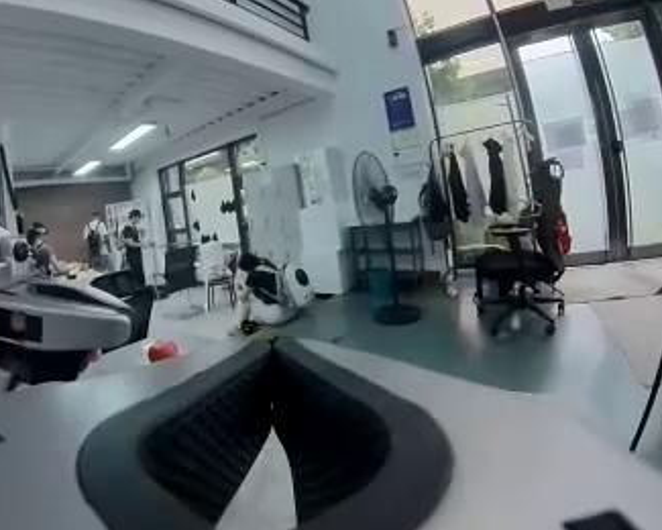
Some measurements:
Of the spot at <326, 100> and the spot at <80, 47>, which is a longer way from the camera? Answer in JSON.
=> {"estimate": "spot at <326, 100>"}
Give me the range from the camera to the spot at <371, 190>. Use metres. Answer in JSON.
=> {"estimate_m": 2.50}
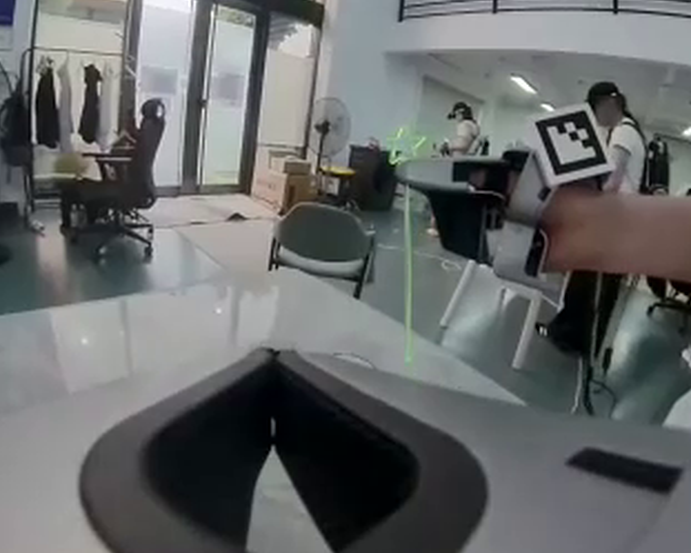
Of the spot at <125, 81> and the spot at <223, 32>, which is a longer way from the camera? Answer in JSON.
=> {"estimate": "spot at <223, 32>"}
Give me the range from the camera to the spot at <461, 229>. Use metres. Answer in JSON.
=> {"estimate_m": 0.35}
